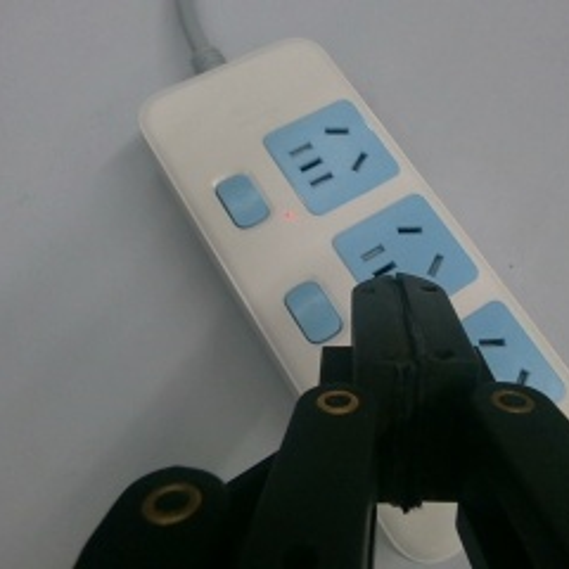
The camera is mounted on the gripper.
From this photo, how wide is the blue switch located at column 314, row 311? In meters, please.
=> 0.012 m
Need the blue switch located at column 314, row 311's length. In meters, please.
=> 0.018 m
